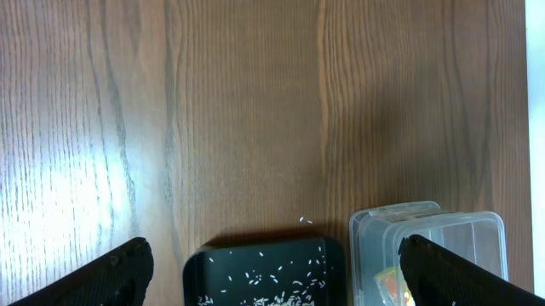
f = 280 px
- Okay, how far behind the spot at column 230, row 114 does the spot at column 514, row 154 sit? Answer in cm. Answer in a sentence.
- From the viewpoint, the spot at column 514, row 154 is farther than the spot at column 230, row 114 by approximately 8.9 cm.
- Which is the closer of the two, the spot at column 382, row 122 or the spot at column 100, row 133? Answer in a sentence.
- The spot at column 382, row 122 and the spot at column 100, row 133 differ in depth, and the closer of them is the spot at column 100, row 133.
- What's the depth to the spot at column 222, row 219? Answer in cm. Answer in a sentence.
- The picture puts the spot at column 222, row 219 at a depth of 34.5 cm.
